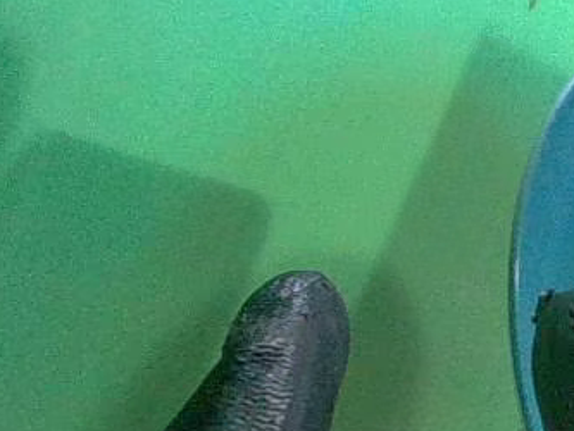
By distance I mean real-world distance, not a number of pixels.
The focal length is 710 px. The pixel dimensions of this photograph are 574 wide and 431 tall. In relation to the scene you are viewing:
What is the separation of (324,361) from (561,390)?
2.9cm

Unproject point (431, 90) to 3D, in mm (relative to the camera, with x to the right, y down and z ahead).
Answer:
(85, -73, 408)

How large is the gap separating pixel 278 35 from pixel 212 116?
0.051 m

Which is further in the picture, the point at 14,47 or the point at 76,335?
the point at 76,335

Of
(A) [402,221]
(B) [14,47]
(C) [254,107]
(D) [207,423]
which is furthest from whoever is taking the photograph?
(A) [402,221]

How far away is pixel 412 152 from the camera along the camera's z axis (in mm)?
419

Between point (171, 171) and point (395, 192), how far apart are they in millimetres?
141

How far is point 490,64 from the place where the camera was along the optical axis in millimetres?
422

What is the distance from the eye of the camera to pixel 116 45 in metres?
0.320

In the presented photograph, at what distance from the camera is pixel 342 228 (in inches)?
16.37

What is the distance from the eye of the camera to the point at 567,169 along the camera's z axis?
200 mm

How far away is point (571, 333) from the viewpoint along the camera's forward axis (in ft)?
0.252

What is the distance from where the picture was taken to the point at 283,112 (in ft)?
1.211

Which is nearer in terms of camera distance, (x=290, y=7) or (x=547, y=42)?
(x=290, y=7)

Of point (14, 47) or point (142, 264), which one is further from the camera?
point (142, 264)

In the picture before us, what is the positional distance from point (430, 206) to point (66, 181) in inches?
8.62

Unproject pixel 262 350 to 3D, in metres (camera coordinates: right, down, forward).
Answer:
(-0.002, 0.014, 0.075)

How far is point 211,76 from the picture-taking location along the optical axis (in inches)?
13.57

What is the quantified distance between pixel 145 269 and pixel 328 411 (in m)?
0.299

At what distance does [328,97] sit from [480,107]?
0.111 meters

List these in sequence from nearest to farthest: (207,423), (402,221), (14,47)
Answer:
(207,423) < (14,47) < (402,221)

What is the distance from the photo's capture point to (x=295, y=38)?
35.7cm

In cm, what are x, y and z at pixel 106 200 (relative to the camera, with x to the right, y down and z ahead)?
(-8.3, -0.7, 34.3)
